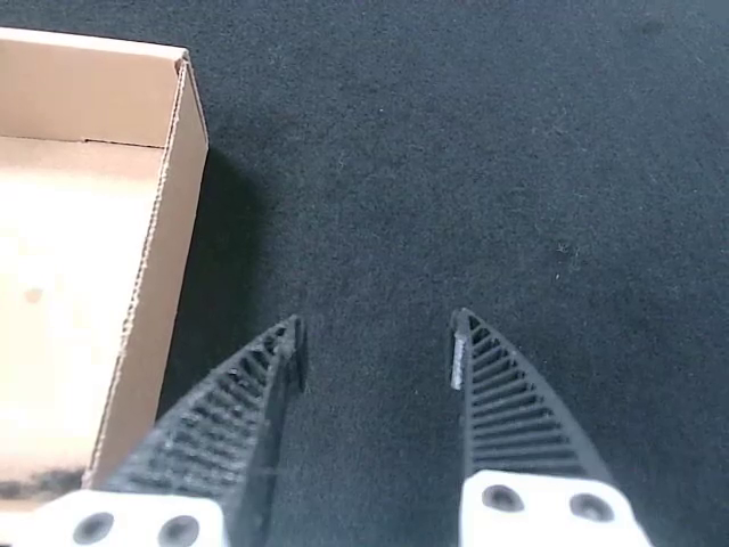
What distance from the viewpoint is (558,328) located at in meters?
0.199

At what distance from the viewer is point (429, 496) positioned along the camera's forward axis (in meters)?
0.171

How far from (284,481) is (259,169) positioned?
0.409 feet

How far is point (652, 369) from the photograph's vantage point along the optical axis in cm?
19.5

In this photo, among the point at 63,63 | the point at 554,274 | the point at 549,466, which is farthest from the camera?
the point at 554,274

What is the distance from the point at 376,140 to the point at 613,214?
10.8 centimetres

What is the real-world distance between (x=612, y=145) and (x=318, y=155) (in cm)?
13.6

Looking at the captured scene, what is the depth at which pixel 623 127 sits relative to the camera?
0.806 feet

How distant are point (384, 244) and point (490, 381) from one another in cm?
11.0

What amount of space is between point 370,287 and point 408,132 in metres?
0.080

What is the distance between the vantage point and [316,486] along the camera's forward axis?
0.170 meters

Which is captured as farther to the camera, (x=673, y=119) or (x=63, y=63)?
(x=673, y=119)

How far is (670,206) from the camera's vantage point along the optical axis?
228mm

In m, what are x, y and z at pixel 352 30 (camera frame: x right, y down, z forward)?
(-0.003, -0.120, 0.261)

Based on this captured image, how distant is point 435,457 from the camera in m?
0.176

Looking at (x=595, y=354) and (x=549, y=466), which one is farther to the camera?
(x=595, y=354)

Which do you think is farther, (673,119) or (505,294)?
(673,119)

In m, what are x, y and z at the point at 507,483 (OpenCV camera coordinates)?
(0.022, 0.032, 0.077)

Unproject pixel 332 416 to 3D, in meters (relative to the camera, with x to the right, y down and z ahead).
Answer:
(-0.009, 0.052, 0.180)

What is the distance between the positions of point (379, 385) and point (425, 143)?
0.368 feet

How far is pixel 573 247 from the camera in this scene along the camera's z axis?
0.216 m

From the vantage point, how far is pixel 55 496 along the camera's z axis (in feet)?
0.527

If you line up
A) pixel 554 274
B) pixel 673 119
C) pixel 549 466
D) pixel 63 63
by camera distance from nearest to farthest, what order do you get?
pixel 549 466 < pixel 63 63 < pixel 554 274 < pixel 673 119
